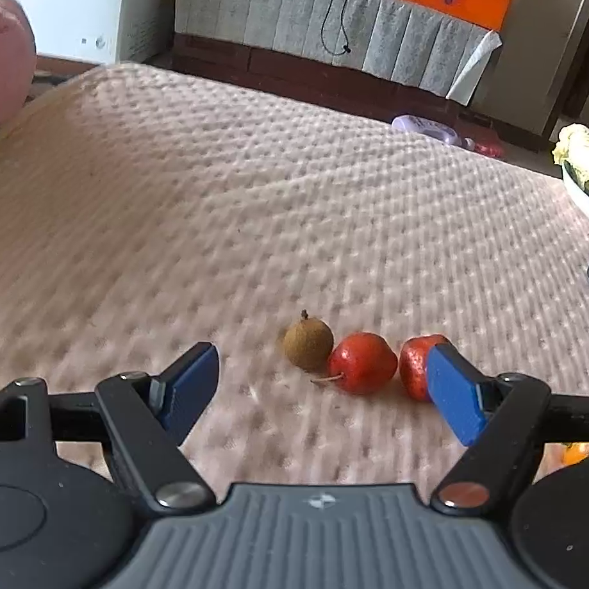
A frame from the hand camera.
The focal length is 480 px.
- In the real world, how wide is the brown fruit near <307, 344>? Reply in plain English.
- A grasp on the brown fruit near <307, 344> requires a jaw opening of about 2.4 cm.
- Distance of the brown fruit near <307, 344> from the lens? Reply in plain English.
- The brown fruit near <307, 344> sits 23.1 cm from the camera.
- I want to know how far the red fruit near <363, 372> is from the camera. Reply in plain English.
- The camera is separated from the red fruit near <363, 372> by 22.2 cm.
